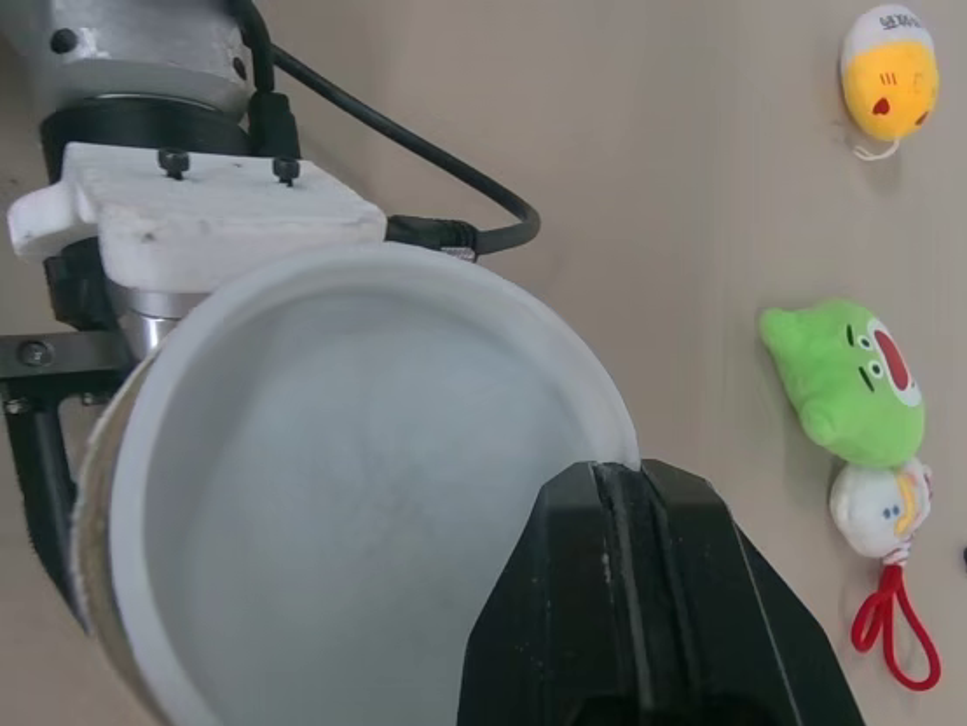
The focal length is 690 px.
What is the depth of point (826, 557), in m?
0.383
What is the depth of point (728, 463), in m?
0.349
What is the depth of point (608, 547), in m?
0.069
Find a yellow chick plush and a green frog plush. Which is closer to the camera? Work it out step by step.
Yellow chick plush: at (889, 72), depth ~ 45.0 cm
Green frog plush: at (847, 374), depth ~ 35.4 cm
Depths: 35.4 < 45.0
Closer to the camera: green frog plush
